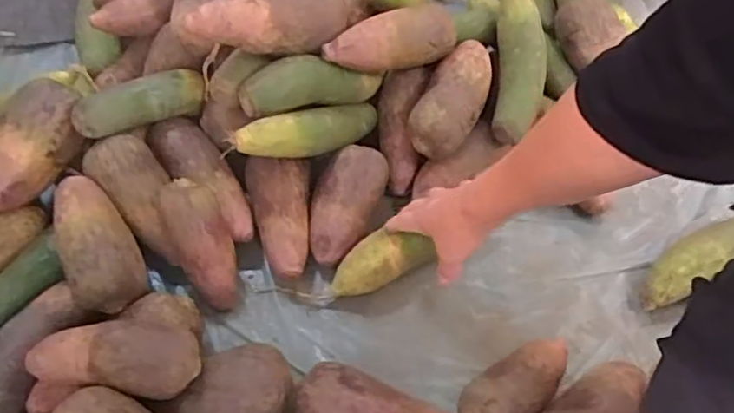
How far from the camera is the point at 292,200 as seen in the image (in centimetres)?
71.1

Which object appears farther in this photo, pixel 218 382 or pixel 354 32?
pixel 354 32

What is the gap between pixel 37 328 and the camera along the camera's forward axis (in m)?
0.610

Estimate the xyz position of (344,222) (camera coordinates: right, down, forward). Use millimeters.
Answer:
(-25, 18, 697)

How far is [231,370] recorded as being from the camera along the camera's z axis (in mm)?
574

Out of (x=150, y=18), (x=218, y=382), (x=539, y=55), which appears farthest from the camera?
(x=150, y=18)

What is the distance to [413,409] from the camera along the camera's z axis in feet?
1.872

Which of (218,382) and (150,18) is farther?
(150,18)

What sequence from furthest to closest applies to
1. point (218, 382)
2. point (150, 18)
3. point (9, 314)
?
point (150, 18)
point (9, 314)
point (218, 382)

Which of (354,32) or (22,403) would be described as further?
(354,32)

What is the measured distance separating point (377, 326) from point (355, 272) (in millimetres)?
66

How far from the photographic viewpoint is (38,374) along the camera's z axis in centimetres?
54.2

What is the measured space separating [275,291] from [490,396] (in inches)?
10.42

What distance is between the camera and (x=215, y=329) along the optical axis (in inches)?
26.86

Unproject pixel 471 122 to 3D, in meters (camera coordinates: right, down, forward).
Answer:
(0.120, -0.096, 0.721)

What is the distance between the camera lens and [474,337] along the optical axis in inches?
26.88

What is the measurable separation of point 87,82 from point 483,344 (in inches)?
22.31

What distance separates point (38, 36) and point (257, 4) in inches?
17.60

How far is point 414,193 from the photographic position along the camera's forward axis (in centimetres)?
75.3

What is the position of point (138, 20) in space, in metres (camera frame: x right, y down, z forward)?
(-0.294, -0.239, 0.807)

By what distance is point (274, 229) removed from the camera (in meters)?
0.691

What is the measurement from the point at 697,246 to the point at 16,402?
0.709m

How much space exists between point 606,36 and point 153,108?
0.534 m
